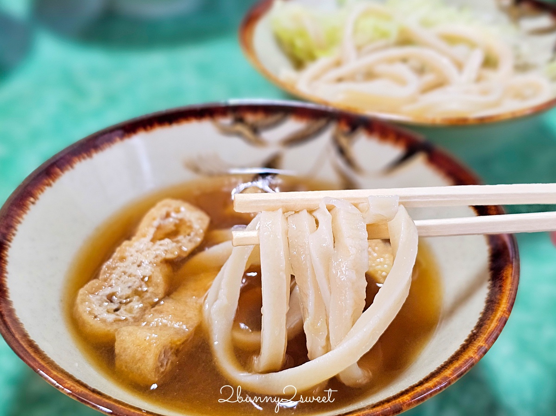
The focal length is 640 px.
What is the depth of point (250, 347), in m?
0.194
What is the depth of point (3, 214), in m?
0.186
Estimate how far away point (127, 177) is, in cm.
23.8
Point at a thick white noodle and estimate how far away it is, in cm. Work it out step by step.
Location: (343, 350)
Opposite edges: (214, 358), (409, 280)
Size in the image = sqrt((409 - 214)^2 + (358 - 280)^2) = 210 px
Actual size ≈ 5.8 cm
Distance from the camera = focal length * actual size / size in the image = 640 * 5.8 / 210 = 17.7 cm
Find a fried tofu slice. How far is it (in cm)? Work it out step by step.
Location: (139, 269)
Opposite edges: (85, 332), (192, 206)
Size in the image = sqrt((192 - 85)^2 + (332 - 206)^2) = 165 px
Actual size ≈ 5.5 cm
Distance from the camera = focal length * actual size / size in the image = 640 * 5.5 / 165 = 21.3 cm
